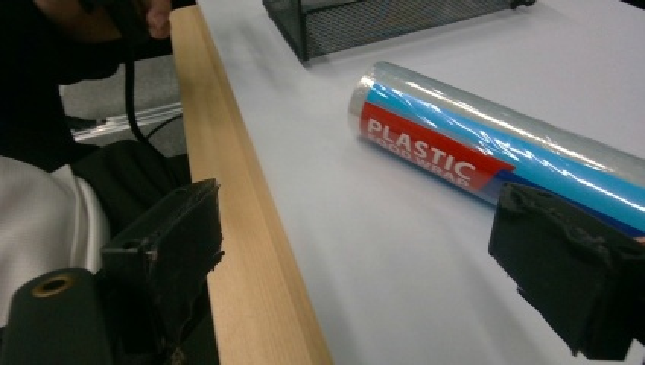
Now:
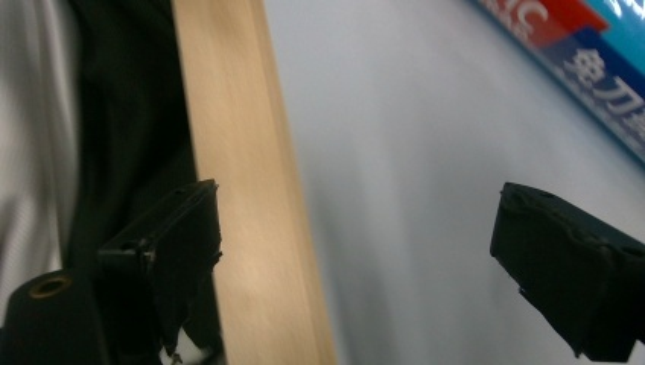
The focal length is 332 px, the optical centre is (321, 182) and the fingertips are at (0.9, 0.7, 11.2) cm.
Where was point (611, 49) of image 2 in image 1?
[524, 179]
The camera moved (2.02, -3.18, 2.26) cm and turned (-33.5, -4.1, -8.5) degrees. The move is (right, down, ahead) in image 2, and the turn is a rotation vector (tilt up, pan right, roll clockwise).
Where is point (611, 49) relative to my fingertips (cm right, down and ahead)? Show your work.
In image 1: (524, 179)
Lens distortion: small
Without the rotation = (524, 179) rotated by (33.5, 4.1, 8.5) degrees = (613, -4)
Disparity in y = -4 - 49 = -53 px
Pixels from centre = -4 - 182 = -186 px
Depth = (focal length × move down - pixels from centre × move ahead) / disparity = (332 × (-3.18) - (-186) × 2.26) / (-53) = (-1055.76 - (-420.36)) / (-53) = -635.4 / (-53) = 12.0 cm
Right of the camera = (x - centre x) × depth / focal length = (611 - 321) × 12.0 / 332 = 10.5 cm
Down from the camera = (y - centre y) × depth / focal length = (49 - 182) × 12.0 / 332 = -4.8 cm
Offset = (right, down, depth) - fingertips = (10.5, -4.8, 12.0) - (0.9, 0.7, 11.2) = (9.6, -5.5, 0.8) cm
Between the fingers? no
